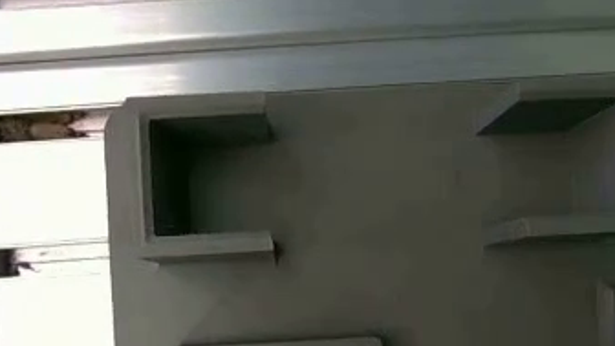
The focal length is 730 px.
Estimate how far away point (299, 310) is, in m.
0.209
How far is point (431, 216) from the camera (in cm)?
21.0
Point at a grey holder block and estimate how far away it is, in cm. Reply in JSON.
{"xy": [601, 119], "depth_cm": 18.9}
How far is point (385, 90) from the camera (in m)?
0.212
